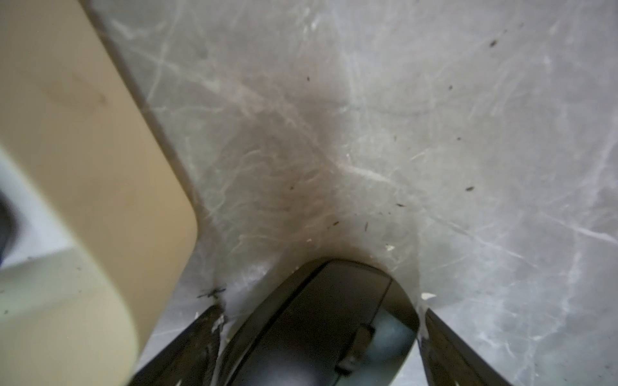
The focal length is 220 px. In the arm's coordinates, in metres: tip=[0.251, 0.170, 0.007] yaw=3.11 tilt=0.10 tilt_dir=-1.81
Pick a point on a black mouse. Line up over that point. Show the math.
Black mouse: at (331, 331)
Where the gripper would land: (312, 307)
Offset right in the image ~ 0.007 m
Offset up in the image ~ 0.014 m (measured parallel to the ground, though from here the point appears below the landing spot)
Image right, in the arm's axes = (cos(yaw), sin(yaw)) = (cos(3.11), sin(3.11)) = (-1.000, 0.032)
Image up, in the arm's axes = (-sin(yaw), cos(yaw)) = (-0.032, -1.000)
Move = offset right * image right + offset up * image up = 0.007 * (-1.000, 0.032) + 0.014 * (-0.032, -1.000) = (-0.007, -0.014) m
New position = tip + move = (0.251, 0.170) + (-0.007, -0.014) = (0.244, 0.156) m
Distance to move = sqrt((-0.007)**2 + (-0.014)**2) = 0.016 m
Lined up before the move (within 0.02 m)? 0.016 < 0.02, so yes
